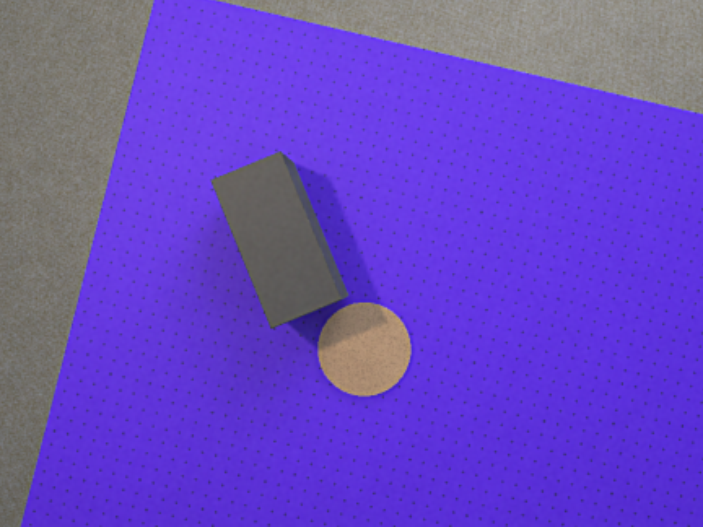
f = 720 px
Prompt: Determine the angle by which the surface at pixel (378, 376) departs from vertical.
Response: ~90 deg

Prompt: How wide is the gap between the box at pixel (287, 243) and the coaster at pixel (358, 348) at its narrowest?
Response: ~0.9 centimeters

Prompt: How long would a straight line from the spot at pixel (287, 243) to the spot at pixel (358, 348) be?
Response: ~14.2 centimeters

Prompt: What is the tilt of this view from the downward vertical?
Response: ~5 deg

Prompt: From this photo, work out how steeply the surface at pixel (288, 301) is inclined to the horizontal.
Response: ~0 deg

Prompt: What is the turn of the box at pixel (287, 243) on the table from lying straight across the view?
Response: ~67 deg

